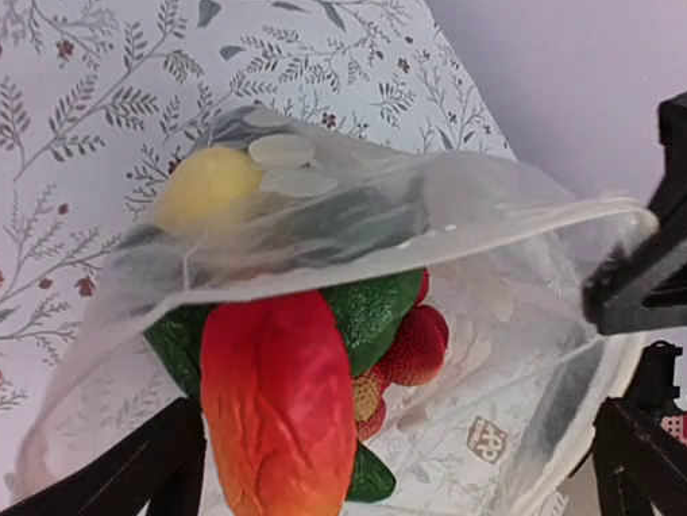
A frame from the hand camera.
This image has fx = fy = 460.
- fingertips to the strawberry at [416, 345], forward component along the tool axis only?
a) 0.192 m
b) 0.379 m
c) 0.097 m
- c
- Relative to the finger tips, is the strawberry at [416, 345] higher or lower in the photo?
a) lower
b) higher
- b
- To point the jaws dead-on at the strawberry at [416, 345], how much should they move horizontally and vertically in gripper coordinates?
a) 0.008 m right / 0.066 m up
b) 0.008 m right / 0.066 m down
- b
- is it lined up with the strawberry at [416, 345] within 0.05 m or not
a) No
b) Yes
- a
